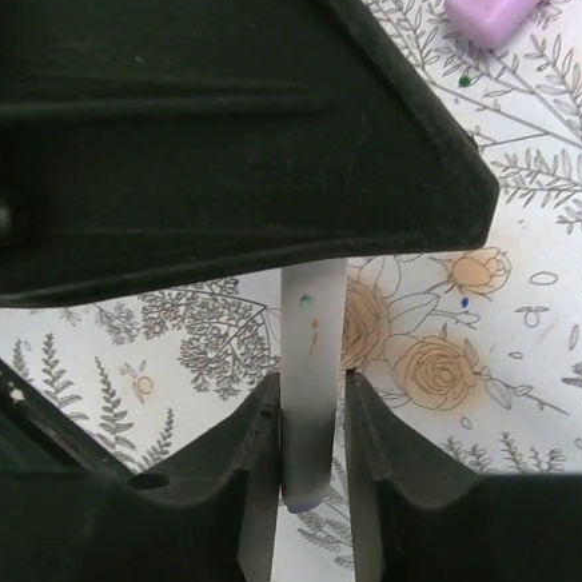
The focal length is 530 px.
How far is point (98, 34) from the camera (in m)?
0.062
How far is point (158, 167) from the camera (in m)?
0.071
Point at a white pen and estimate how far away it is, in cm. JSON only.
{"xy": [311, 286], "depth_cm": 10.1}
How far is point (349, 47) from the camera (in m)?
0.068
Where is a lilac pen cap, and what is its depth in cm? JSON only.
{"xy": [489, 18], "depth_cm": 15.8}
